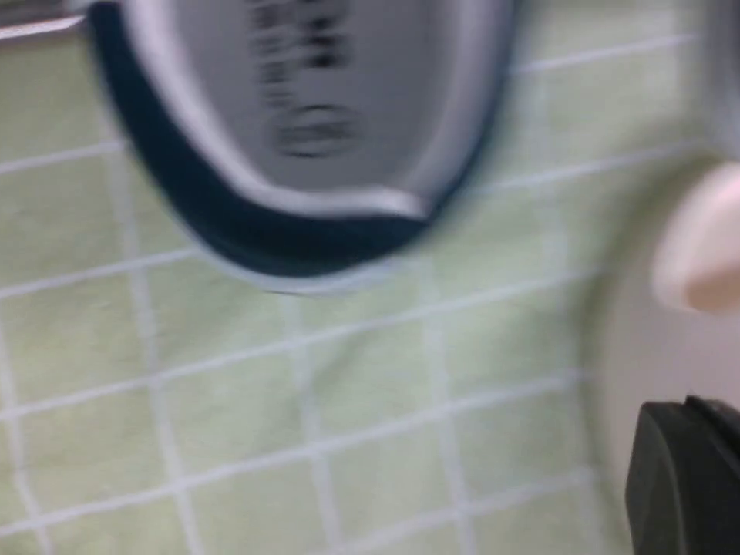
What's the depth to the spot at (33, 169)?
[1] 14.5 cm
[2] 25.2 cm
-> [2] 25.2 cm
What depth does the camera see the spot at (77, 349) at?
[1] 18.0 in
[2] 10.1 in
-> [2] 10.1 in
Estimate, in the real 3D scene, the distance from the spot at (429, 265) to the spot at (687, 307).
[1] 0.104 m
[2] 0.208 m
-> [1] 0.104 m
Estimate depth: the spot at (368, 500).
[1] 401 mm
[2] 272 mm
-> [2] 272 mm
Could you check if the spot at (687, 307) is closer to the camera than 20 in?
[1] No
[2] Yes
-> [2] Yes
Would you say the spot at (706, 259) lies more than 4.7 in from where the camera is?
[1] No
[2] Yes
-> [2] Yes
